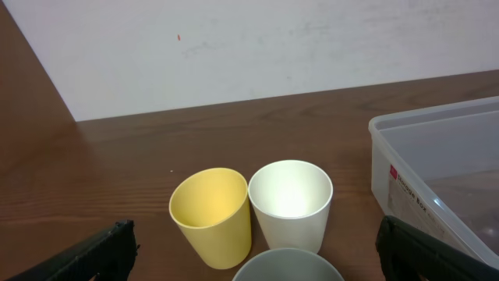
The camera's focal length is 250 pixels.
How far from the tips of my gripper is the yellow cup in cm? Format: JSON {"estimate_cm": 18.9}
